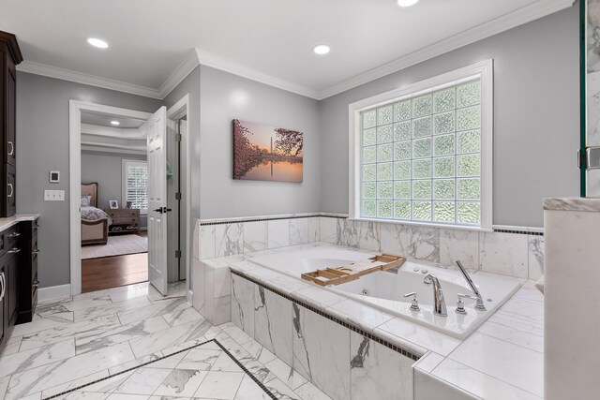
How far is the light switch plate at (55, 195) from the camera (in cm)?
296.9
